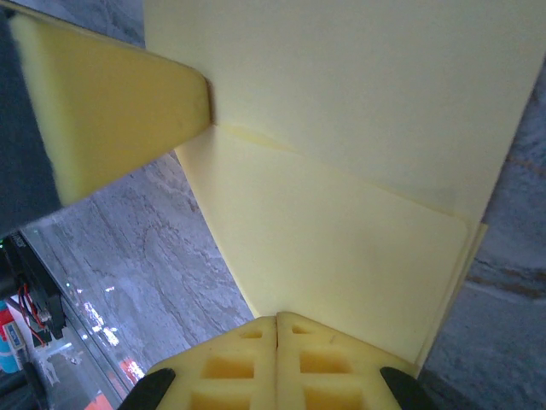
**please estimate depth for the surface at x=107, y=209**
approx. 16.1 cm

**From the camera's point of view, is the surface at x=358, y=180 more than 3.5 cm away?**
yes

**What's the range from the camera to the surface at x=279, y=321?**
approx. 8.5 cm

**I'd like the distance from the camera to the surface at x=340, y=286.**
approx. 7.6 cm

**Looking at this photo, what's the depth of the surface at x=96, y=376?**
approx. 29.6 cm

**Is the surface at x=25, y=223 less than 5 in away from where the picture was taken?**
yes

